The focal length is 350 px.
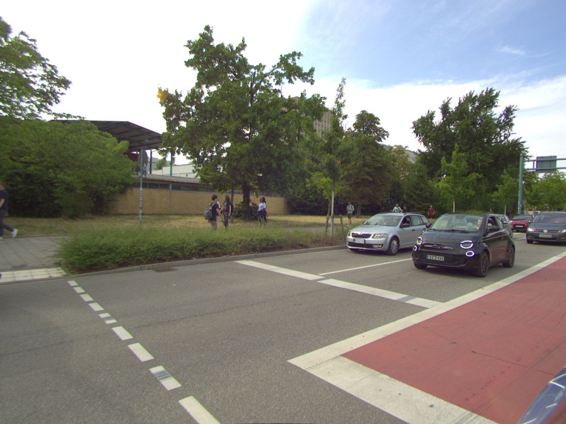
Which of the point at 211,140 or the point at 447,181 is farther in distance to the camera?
the point at 447,181

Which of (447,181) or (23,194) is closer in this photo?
(23,194)

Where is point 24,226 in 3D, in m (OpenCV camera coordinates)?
(-10.70, 0.57, 14.42)

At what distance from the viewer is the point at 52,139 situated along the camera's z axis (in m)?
17.5

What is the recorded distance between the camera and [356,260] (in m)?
10.4

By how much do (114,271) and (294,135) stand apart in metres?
13.5

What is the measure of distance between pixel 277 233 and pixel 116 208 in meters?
19.4

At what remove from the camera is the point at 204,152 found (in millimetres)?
22513

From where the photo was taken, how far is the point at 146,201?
28.7m

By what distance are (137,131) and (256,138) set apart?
109ft

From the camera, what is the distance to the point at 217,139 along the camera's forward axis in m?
20.2

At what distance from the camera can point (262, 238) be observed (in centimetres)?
1142

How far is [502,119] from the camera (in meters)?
50.8

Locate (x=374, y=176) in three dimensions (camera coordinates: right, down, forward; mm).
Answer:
(9307, -3467, 35837)

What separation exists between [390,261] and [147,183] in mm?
27541

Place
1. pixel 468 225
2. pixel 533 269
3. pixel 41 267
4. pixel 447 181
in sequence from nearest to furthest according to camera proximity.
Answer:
pixel 41 267
pixel 533 269
pixel 468 225
pixel 447 181

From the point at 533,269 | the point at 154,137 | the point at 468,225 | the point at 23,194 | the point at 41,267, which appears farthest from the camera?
the point at 154,137

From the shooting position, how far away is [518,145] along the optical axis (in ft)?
158

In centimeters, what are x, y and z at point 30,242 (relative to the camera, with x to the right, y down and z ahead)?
(-779, 92, 1077)

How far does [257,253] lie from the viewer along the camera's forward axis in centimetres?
1082

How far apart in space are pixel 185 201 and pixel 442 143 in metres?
39.9

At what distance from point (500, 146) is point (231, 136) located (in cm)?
4395

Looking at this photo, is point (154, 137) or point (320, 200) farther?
point (154, 137)
